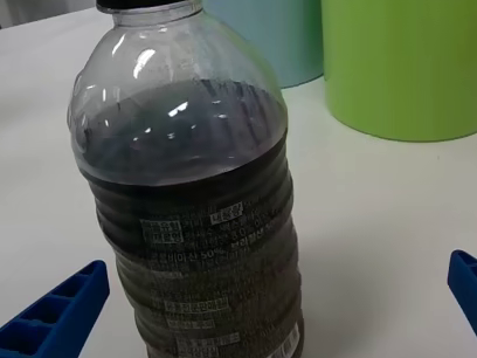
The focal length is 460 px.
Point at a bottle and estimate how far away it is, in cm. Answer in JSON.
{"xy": [181, 144], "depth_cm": 12.3}
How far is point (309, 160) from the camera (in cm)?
34.8
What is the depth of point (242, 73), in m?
0.134
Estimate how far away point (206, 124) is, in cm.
12.5
